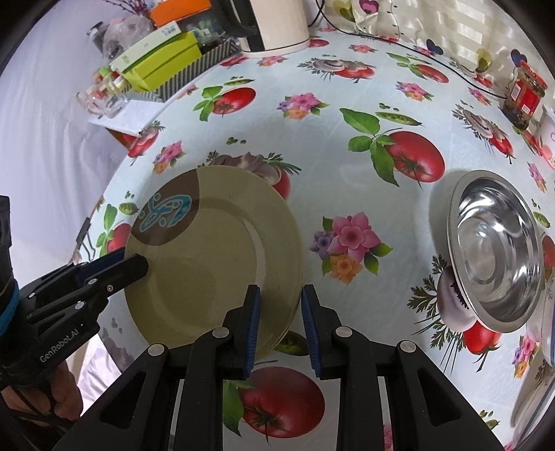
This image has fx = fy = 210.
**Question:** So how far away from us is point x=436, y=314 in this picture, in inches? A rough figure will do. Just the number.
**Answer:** 5

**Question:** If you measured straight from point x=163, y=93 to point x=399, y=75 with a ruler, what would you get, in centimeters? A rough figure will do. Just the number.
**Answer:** 42

